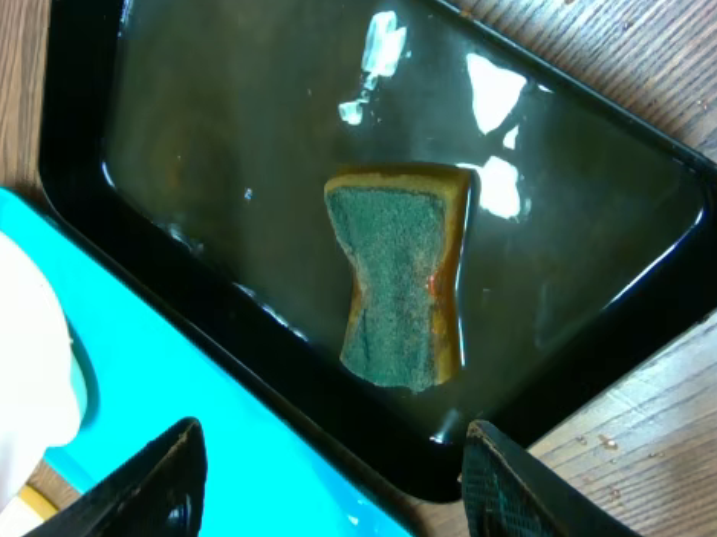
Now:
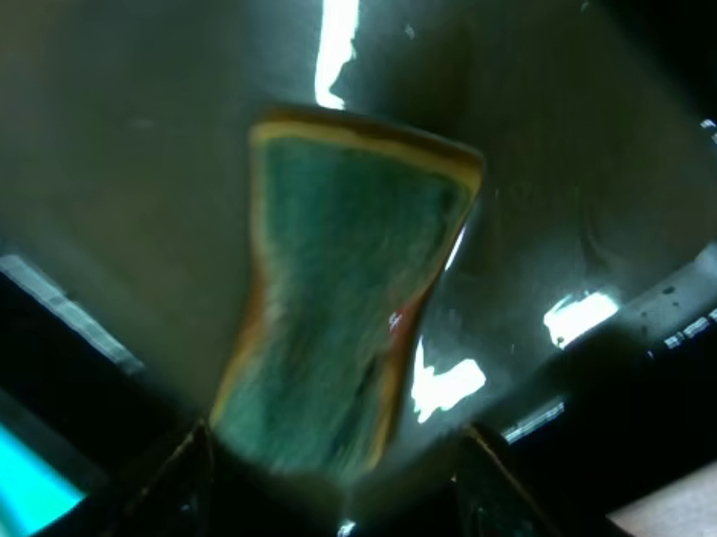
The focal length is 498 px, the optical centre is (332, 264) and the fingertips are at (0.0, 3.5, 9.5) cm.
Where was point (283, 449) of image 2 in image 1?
[378, 373]
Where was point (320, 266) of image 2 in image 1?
[370, 257]
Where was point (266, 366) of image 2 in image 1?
[361, 322]
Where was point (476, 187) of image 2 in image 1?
[455, 195]
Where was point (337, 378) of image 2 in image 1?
[394, 324]
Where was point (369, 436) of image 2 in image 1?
[430, 361]
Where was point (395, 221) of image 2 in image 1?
[403, 223]
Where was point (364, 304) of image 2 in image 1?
[401, 275]
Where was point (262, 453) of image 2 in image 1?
[366, 377]
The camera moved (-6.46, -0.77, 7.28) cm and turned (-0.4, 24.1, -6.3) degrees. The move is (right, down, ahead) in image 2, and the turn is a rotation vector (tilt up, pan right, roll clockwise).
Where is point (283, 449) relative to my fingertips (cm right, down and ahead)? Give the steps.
In image 1: (378, 373)
Lens distortion: small
Without the rotation = (378, 373) rotated by (0.4, -24.1, 6.3) degrees = (150, 368)
Parallax in x = 150 − 283 = -133 px
Pixels from centre = 150 − 332 = -182 px
Depth = (focal length × move right − pixels from centre × move ahead) / parallax = (498 × (-6.46) − (-182) × 7.28) / (-133) = (-3217.08 − (-1324.96)) / (-133) = -1892.12 / (-133) = 14.2 cm
Right of the camera = (x − centre x) × depth / focal length = (283 − 332) × 14.2 / 498 = -1.4 cm
Down from the camera = (y − centre y) × depth / focal length = (449 − 264) × 14.2 / 498 = 5.3 cm
From the fingertips = (right, down, depth) − fingertips = (-1.4, 5.3, 14.2) − (0.0, 3.5, 9.5) = (-1.4, 1.8, 4.7) cm
Between the fingers? no
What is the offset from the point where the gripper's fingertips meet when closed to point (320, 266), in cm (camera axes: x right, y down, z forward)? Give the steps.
In image 1: (370, 257)
Lens distortion: small
Without the rotation = (370, 257) rotated by (0.4, -24.1, 6.3) degrees = (155, 245)
Parallax in x = 155 − 320 = -165 px
Pixels from centre = 155 − 332 = -177 px
Depth = (focal length × move right − pixels from centre × move ahead) / parallax = (498 × (-6.46) − (-177) × 7.28) / (-165) = (-3217.08 − (-1288.56)) / (-165) = -1928.52 / (-165) = 11.7 cm
Right of the camera = (x − centre x) × depth / focal length = (320 − 332) × 11.7 / 498 = -0.3 cm
Down from the camera = (y − centre y) × depth / focal length = (266 − 264) × 11.7 / 498 = 0.0 cm
From the fingertips = (right, down, depth) − fingertips = (-0.3, 0.0, 11.7) − (0.0, 3.5, 9.5) = (-0.3, -3.5, 2.2) cm
Between the fingers? no
